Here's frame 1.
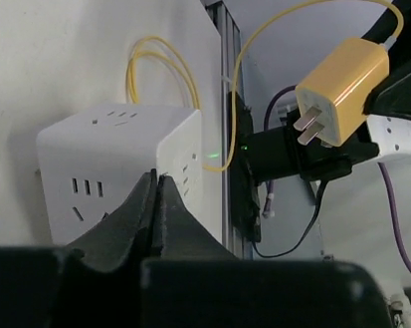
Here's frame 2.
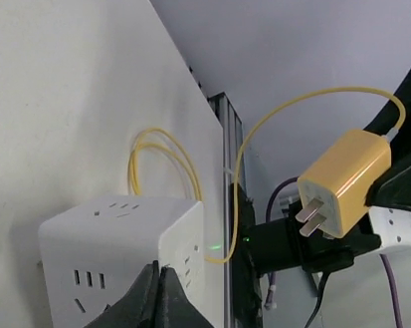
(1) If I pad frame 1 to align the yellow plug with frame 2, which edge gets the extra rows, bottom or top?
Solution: top
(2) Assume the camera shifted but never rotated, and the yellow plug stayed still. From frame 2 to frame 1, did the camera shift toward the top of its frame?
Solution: no
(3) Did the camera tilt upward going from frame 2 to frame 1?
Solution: no
